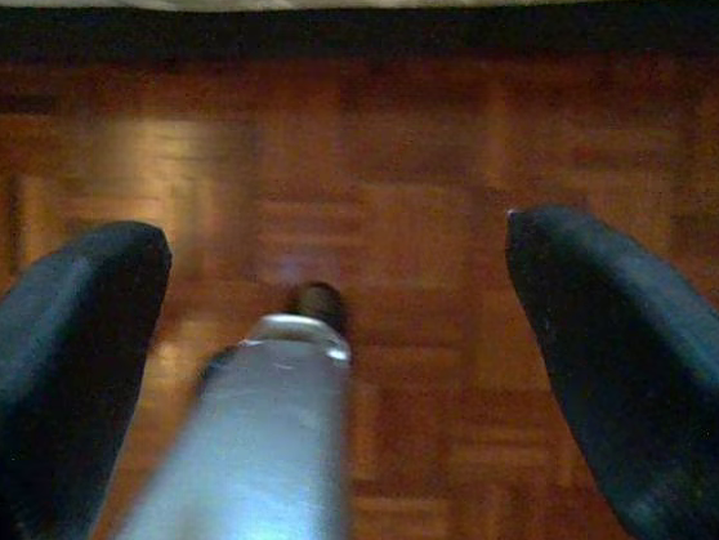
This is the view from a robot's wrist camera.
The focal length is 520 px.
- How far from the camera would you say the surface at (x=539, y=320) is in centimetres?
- roughly 9.3 cm
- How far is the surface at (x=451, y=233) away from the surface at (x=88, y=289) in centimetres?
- roughly 59.9 cm
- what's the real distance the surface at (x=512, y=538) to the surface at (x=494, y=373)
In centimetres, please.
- roughly 22.6 cm
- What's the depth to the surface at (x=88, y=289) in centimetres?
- roughly 6.9 cm
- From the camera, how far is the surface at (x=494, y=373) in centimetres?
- roughly 66.0 cm
